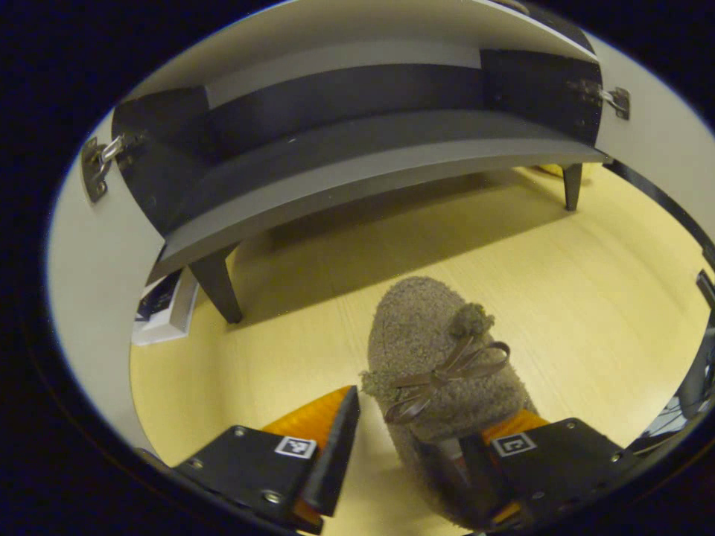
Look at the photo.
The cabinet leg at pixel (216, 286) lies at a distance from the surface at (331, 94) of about 32.0 centimetres.
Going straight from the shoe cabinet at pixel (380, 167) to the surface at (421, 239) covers 11.6 centimetres.
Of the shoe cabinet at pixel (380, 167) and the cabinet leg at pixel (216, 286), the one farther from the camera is the cabinet leg.
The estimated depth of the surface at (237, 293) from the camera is 24.6 centimetres.
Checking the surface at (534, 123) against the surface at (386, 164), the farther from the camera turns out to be the surface at (534, 123).
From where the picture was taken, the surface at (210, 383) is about 17.7 centimetres away.
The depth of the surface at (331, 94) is 25.7 centimetres.
